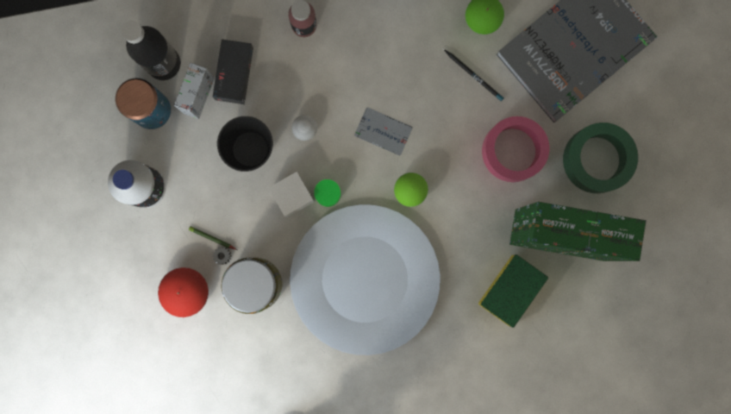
* **the bottle at (303, 18) camera range:** 1.55 meters
* **distance camera to the pen at (474, 75):** 1.64 meters
* **the plate at (365, 279) range from camera:** 1.62 meters
* **the box at (194, 90) z-depth:** 1.55 meters
